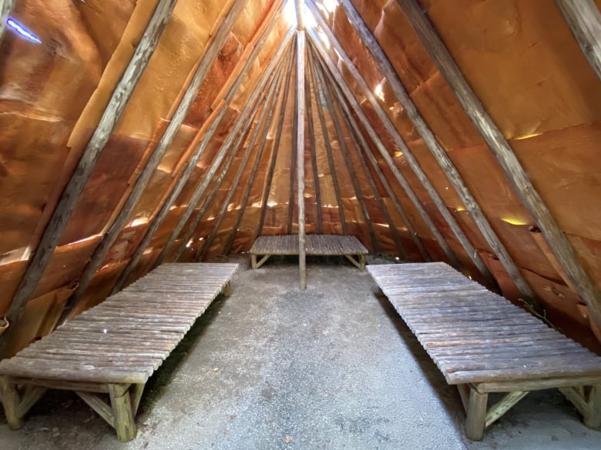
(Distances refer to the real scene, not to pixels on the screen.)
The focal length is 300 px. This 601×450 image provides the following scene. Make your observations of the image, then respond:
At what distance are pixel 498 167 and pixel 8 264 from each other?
11.0 feet

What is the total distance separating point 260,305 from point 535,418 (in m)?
2.79

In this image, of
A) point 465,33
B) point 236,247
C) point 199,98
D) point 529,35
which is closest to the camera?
point 529,35

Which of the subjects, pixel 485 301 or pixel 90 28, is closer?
pixel 90 28

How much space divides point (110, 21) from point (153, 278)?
2766 mm

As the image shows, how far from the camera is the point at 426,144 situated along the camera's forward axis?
8.38 ft

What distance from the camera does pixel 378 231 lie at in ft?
17.7

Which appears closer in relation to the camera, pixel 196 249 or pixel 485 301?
pixel 485 301

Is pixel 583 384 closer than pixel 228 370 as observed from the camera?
Yes

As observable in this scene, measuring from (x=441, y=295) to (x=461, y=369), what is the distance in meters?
1.20

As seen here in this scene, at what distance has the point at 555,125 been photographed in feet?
4.98

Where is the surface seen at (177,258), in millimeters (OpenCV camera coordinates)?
(-1900, 524, 4645)

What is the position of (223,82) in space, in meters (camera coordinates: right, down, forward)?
(-0.68, -1.25, 2.64)

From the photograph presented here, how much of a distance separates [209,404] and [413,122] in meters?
2.74

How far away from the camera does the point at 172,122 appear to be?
7.41 feet

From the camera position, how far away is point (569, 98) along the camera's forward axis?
139 centimetres

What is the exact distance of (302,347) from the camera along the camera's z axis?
2.96m

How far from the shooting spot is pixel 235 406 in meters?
2.24

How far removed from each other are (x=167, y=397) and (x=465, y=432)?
2.15m

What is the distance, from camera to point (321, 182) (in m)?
5.34

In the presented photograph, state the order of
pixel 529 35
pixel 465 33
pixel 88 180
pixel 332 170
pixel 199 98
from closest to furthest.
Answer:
1. pixel 529 35
2. pixel 465 33
3. pixel 88 180
4. pixel 199 98
5. pixel 332 170

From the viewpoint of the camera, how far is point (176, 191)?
3.08 meters

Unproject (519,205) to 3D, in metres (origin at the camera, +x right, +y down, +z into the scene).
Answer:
(1.56, -0.14, 2.14)
